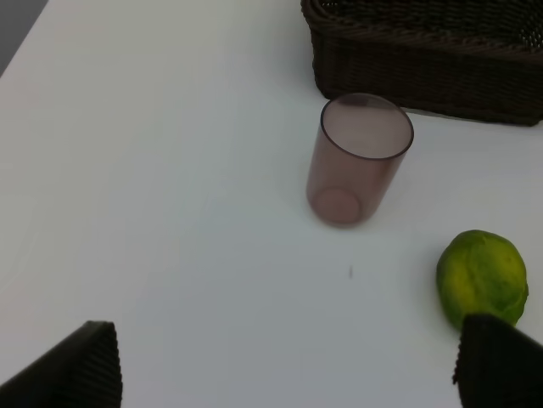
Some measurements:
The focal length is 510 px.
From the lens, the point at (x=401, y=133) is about 37.9 centimetres away.
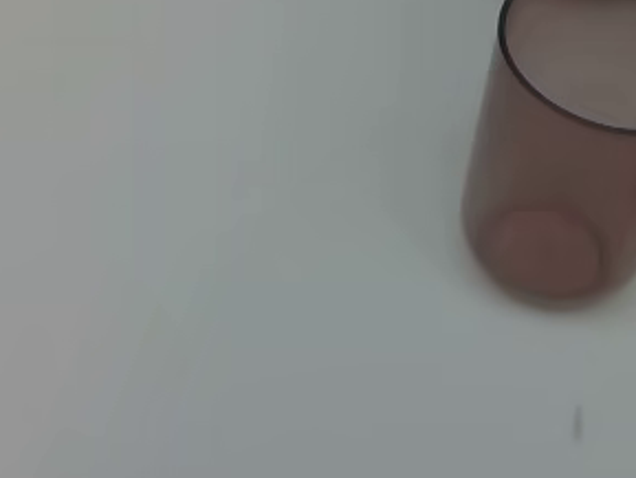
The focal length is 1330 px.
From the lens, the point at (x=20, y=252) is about 43.2 centimetres away.
